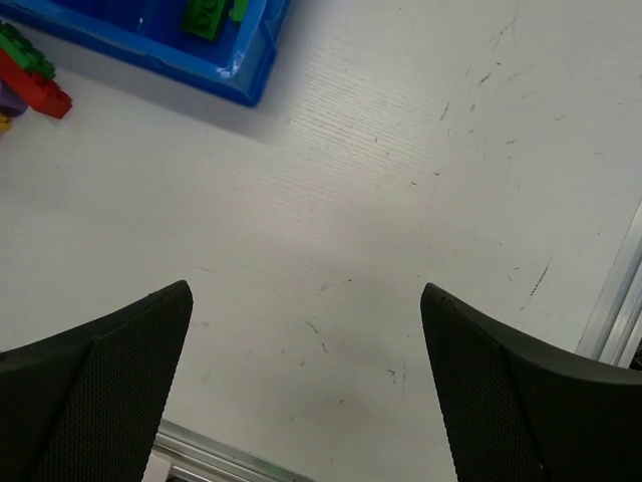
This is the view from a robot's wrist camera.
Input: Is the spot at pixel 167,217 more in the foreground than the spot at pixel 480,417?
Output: nope
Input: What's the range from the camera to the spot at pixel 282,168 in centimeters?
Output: 36.5 cm
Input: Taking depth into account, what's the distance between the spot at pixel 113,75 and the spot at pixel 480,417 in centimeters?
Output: 41.8 cm
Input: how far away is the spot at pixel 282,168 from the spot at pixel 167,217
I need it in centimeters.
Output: 12.1 cm
